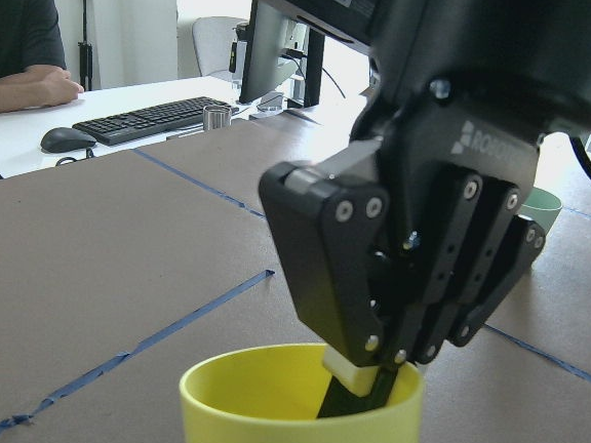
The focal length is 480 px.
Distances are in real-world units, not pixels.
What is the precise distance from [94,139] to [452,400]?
923mm

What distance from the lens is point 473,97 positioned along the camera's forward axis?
0.146 m

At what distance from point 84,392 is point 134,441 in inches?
2.48

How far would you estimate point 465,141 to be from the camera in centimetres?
15.1

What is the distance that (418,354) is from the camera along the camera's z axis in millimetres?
178

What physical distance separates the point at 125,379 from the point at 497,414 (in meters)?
0.300

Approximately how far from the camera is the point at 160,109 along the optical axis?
50.09 inches

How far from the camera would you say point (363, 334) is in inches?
6.33

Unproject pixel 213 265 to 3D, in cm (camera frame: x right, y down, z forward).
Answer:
(-9.1, 4.9, 53.4)

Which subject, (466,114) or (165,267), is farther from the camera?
(165,267)

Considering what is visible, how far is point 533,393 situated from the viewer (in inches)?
16.00

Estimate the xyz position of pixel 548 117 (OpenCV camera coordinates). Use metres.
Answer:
(0.077, -0.032, 0.144)

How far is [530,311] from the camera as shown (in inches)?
20.15

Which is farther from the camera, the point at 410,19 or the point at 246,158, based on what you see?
the point at 246,158

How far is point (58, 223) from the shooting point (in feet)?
1.916

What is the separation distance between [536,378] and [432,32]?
1.263ft

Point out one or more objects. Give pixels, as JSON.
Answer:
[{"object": "cup", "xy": [288, 415]}]

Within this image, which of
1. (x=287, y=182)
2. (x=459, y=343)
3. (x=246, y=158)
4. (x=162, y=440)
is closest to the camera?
(x=287, y=182)
